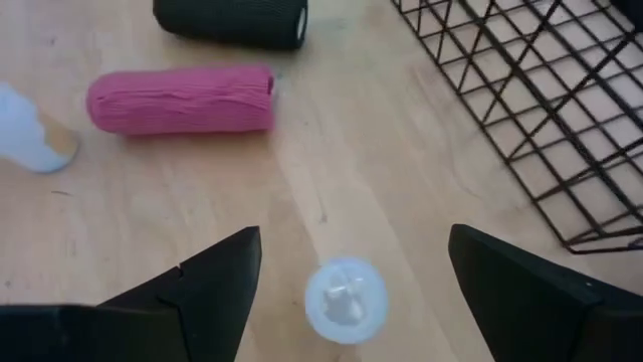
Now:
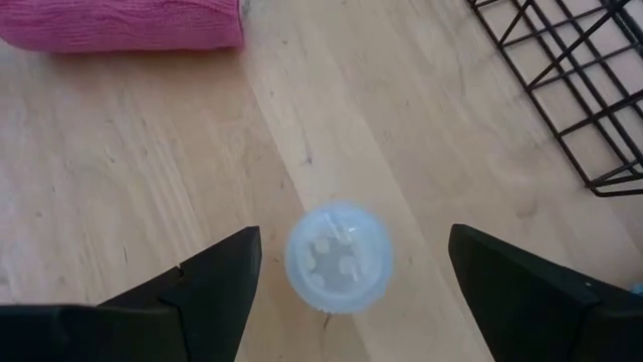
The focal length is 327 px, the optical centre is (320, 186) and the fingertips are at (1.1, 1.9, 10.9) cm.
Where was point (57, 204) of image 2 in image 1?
[121, 252]
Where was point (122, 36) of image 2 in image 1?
[180, 123]
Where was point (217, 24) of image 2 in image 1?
[254, 114]
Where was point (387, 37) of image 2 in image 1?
[388, 119]
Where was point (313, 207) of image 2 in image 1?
[327, 259]
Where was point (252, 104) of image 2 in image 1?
[277, 172]
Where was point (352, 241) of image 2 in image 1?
[359, 289]
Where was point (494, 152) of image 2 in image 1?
[480, 213]
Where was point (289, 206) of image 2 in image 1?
[307, 258]
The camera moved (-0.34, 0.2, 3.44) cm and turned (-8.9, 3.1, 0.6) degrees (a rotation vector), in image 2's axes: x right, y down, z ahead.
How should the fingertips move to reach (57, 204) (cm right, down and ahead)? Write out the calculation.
Match in image 1: (121, 252)
Lens distortion: small
With the camera's turn undone = (121, 252) rotated by (8.9, -3.1, -0.6) degrees = (101, 204)
Shift in x = 101 - 57 = 44 px
Pixels from centre = 101 - 320 = -219 px
Depth = (focal length * move right - pixels from centre * move ahead) / shift = (327 * (-0.34) - (-219) * 3.44) / 44 = (-111.18 - (-753.36)) / 44 = 642.18 / 44 = 14.6 cm
Right of the camera ≈ -11.9 cm
Down from the camera ≈ 0.8 cm
Offset = (right, down, depth) - fingertips = (-11.9, 0.8, 14.6) - (1.1, 1.9, 10.9) = (-13.0, -1.1, 3.7) cm
Is that point where the fingertips would close? no
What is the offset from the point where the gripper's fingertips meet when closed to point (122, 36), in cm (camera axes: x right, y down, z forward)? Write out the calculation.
Match in image 1: (180, 123)
Lens distortion: small
With the camera's turn undone = (180, 123) rotated by (8.9, -3.1, -0.6) degrees = (151, 68)
Shift in y = 68 - 36 = 32 px
Pixels from centre = 68 - 186 = -118 px
Depth = (focal length * move down - pixels from centre * move ahead) / shift = (327 * 0.2 - (-118) * 3.44) / 32 = (65.4 - (-405.92)) / 32 = 471.32 / 32 = 14.7 cm
Right of the camera = (x - centre x) * depth / focal length = (122 - 320) * 14.7 / 327 = -8.9 cm
Down from the camera = (y - centre y) * depth / focal length = (36 - 186) * 14.7 / 327 = -6.7 cm
Offset = (right, down, depth) - fingertips = (-8.9, -6.7, 14.7) - (1.1, 1.9, 10.9) = (-10.0, -8.6, 3.8) cm
Is that point where the fingertips would close? no
